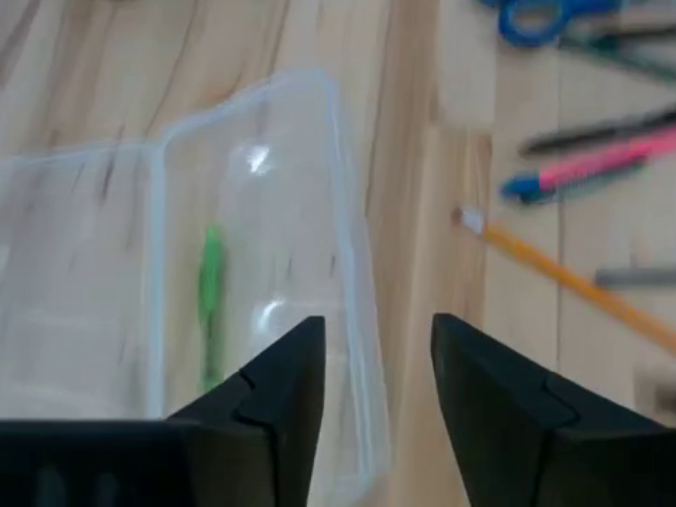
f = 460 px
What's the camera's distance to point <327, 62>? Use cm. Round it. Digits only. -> 33
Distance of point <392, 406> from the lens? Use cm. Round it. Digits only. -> 26
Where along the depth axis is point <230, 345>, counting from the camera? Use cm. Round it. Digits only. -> 27
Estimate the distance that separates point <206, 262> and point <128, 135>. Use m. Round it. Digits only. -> 0.11
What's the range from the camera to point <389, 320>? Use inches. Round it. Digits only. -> 11
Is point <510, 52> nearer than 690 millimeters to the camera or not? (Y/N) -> Y
